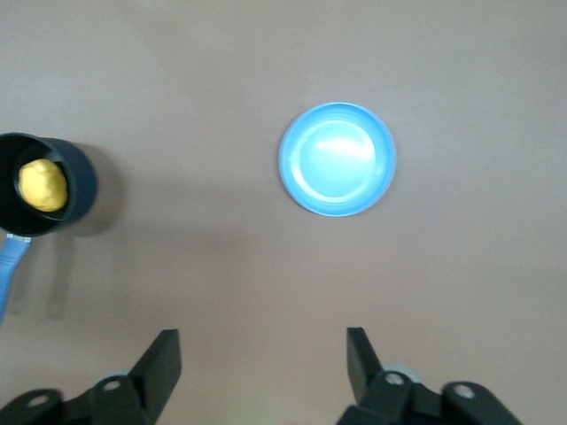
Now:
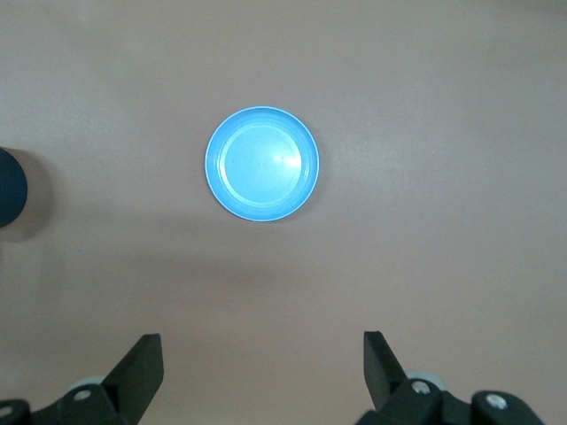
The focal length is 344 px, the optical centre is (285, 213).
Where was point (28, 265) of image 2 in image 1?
[101, 258]
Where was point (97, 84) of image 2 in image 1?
[167, 76]
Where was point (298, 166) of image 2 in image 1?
[371, 162]
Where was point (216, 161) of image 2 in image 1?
[291, 156]
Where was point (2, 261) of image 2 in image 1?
[74, 255]
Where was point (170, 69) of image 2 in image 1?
[242, 61]
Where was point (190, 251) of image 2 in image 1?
[262, 244]
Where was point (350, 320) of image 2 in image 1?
[414, 308]
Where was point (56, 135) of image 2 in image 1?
[125, 128]
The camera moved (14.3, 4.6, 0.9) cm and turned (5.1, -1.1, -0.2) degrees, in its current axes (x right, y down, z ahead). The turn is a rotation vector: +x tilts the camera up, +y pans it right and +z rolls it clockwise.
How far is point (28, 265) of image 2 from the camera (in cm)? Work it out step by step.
In image 1: (101, 258)
Lens distortion: small
Without the rotation = (101, 258) rotated by (-5.1, 1.1, 0.2) degrees = (106, 288)
Disparity in x = 106 − 28 = 78 px
Pixels from centre = 106 − 285 = -179 px
Depth = (focal length × move right − pixels from centre × move ahead) ÷ disparity = (344 × 14.3 − (-179) × 0.9) ÷ 78 = (4919.2 − (-161.1)) ÷ 78 = 5080.3 ÷ 78 = 65.1 cm
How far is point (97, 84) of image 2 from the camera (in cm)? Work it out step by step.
In image 1: (167, 76)
Lens distortion: small
Without the rotation = (167, 76) rotated by (-5.1, 1.1, 0.2) degrees = (178, 111)
Disparity in x = 178 − 97 = 81 px
Pixels from centre = 178 − 285 = -107 px
Depth = (focal length × move right − pixels from centre × move ahead) ÷ disparity = (344 × 14.3 − (-107) × 0.9) ÷ 81 = (4919.2 − (-96.3)) ÷ 81 = 5015.5 ÷ 81 = 61.9 cm
